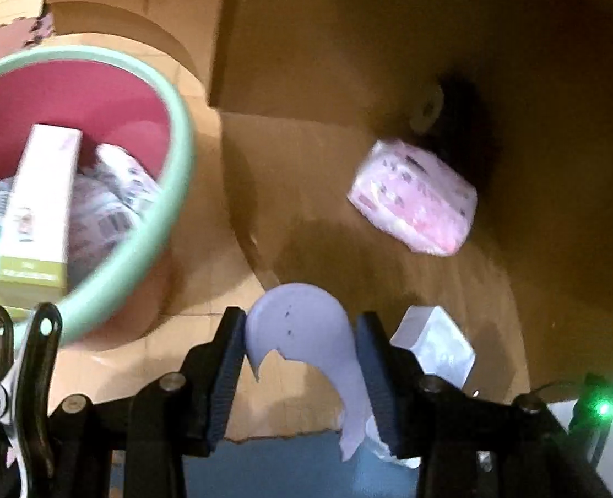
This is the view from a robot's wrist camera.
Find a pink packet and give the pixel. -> x=415, y=203
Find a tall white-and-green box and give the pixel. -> x=37, y=214
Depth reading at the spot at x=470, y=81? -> 34cm
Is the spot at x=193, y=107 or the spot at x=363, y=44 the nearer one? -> the spot at x=363, y=44
